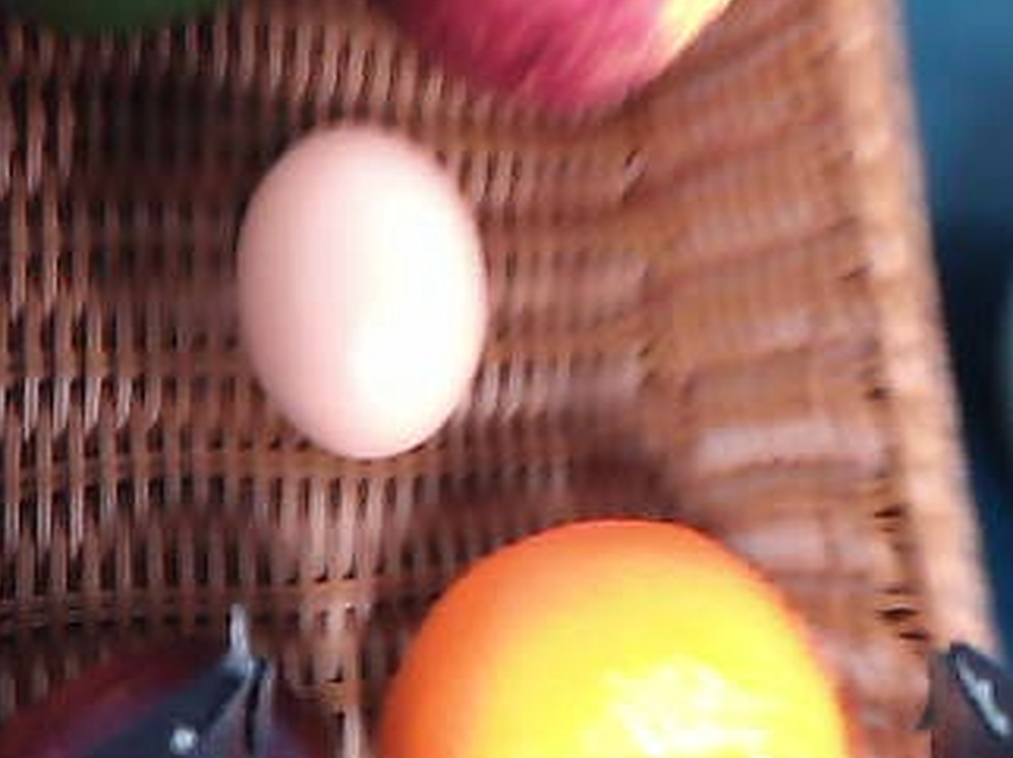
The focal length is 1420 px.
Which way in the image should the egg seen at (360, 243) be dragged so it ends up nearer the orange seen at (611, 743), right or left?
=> right
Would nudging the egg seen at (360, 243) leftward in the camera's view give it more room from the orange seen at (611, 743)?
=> yes
